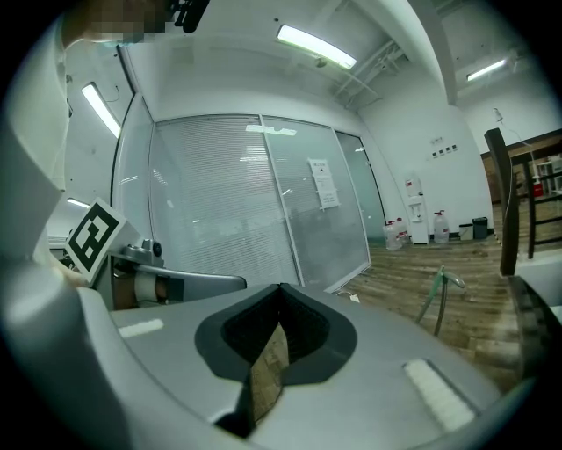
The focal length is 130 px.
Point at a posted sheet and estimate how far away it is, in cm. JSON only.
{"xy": [322, 183], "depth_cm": 164.4}
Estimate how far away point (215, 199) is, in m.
1.134
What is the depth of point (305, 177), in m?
1.552
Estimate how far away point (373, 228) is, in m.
2.481
